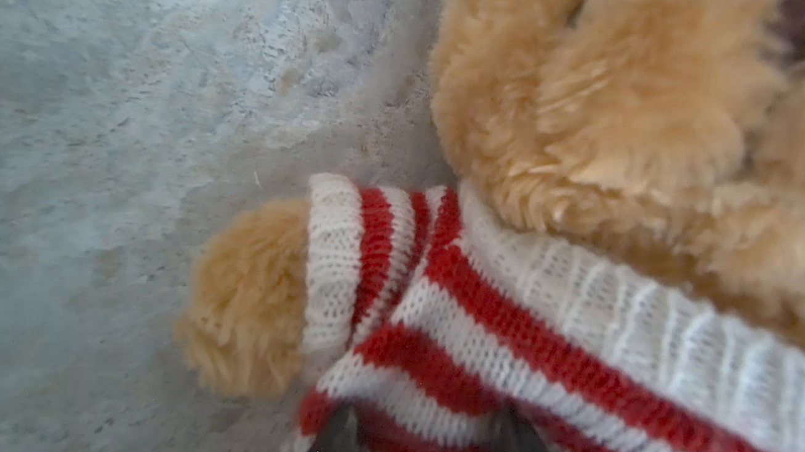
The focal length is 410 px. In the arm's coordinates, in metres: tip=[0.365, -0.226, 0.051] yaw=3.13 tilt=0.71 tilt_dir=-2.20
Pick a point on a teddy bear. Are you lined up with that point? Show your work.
Teddy bear: at (735, 65)
Where the gripper would land if it went straight down: (420, 426)
Offset right in the image ≈ 0.026 m
Offset up in the image ≈ 0.065 m
Image right, in the arm's axes = (cos(yaw), sin(yaw)) = (cos(3.13), sin(3.13)) = (-1.000, 0.012)
Image up, in the arm's axes = (-sin(yaw), cos(yaw)) = (-0.012, -1.000)
Move = offset right × image right + offset up × image up = 0.026 × (-1.000, 0.012) + 0.065 × (-0.012, -1.000) = (-0.027, -0.065) m
Target = tip + move = (0.365, -0.226) + (-0.027, -0.065) = (0.338, -0.291) m
Length of the move = √((-0.027)² + (-0.065)²) = 0.070 m
Lined up (within 0.02 m)? 0.070 ≥ 0.02, so no
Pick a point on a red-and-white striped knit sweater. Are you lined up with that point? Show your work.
Red-and-white striped knit sweater: at (702, 428)
Where the gripper would land if it went straight down: (420, 426)
Offset right in the image ≈ 0.027 m
Offset up in the image ≈ 0.012 m
Image right, in the arm's axes = (cos(yaw), sin(yaw)) = (cos(3.13), sin(3.13)) = (-1.000, 0.012)
Image up, in the arm's axes = (-sin(yaw), cos(yaw)) = (-0.012, -1.000)
Move = offset right × image right + offset up × image up = 0.027 × (-1.000, 0.012) + 0.012 × (-0.012, -1.000) = (-0.027, -0.012) m
Target = tip + move = (0.365, -0.226) + (-0.027, -0.012) = (0.338, -0.238) m
Length of the move = √((-0.027)² + (-0.012)²) = 0.030 m
Lined up (within 0.02 m)? 0.030 ≥ 0.02, so no
